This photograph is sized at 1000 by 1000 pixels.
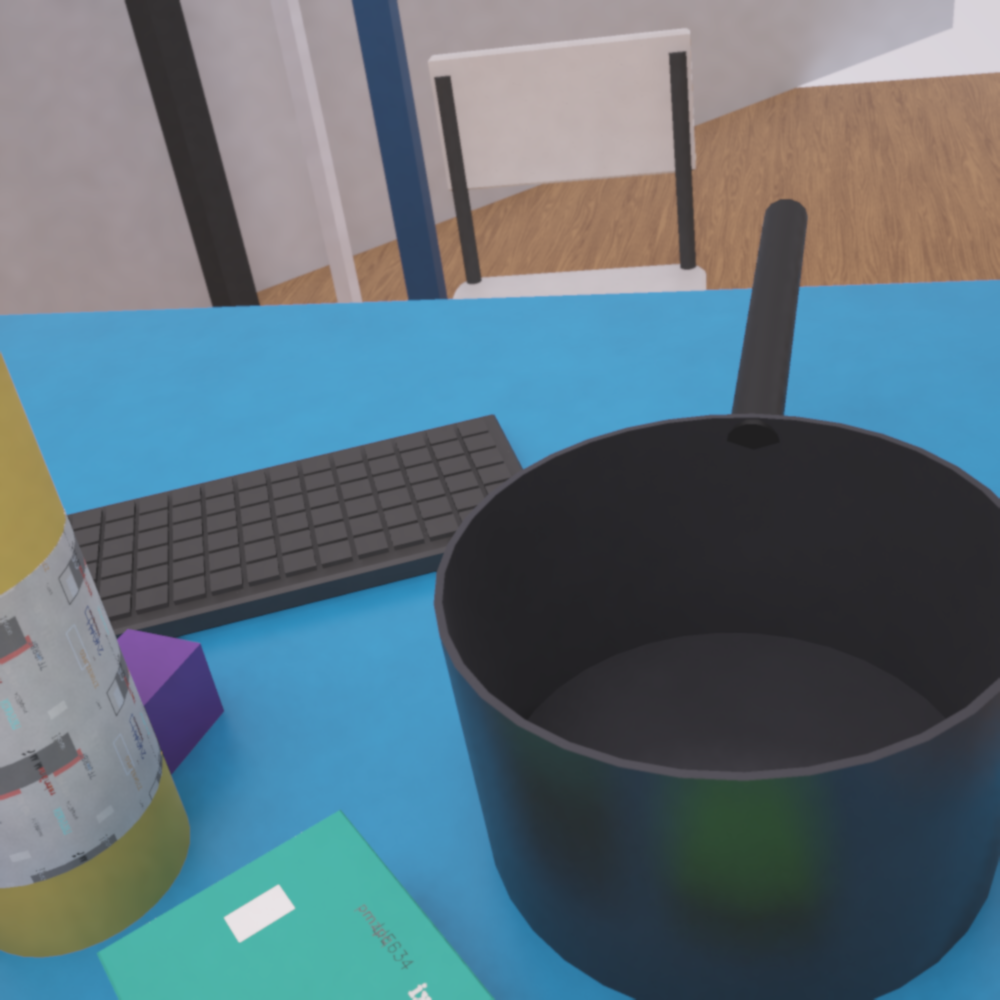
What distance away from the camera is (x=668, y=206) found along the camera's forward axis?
361.1 cm

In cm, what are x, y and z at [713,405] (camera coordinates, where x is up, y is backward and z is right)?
(5.8, -72.1, 13.0)

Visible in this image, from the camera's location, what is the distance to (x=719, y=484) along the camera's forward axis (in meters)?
0.50

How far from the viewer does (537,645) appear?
0.50 m

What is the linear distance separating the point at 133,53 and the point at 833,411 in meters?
2.80

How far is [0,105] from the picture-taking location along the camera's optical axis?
2.88 meters

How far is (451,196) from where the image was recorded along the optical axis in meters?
3.75

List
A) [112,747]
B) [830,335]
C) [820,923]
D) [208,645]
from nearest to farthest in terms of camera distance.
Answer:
[820,923]
[112,747]
[208,645]
[830,335]

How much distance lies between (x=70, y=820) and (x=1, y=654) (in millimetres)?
75

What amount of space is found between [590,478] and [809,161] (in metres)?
3.60

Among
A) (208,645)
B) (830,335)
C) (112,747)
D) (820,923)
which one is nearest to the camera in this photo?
(820,923)

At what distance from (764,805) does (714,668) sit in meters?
0.20

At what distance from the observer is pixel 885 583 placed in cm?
48.2

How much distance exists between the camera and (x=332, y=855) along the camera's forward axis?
0.39 metres

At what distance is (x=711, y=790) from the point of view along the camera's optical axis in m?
0.32

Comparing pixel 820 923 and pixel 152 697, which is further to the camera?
pixel 152 697

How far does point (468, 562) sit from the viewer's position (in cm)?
44.2

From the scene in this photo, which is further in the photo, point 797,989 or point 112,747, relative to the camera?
point 112,747

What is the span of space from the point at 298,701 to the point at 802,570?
234mm

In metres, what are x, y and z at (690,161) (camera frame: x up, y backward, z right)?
(0.556, -1.937, 0.313)

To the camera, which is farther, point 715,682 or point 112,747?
point 715,682

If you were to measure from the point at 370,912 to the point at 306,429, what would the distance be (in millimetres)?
438

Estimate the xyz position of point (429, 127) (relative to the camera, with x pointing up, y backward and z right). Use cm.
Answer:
(114.1, -361.2, -21.6)
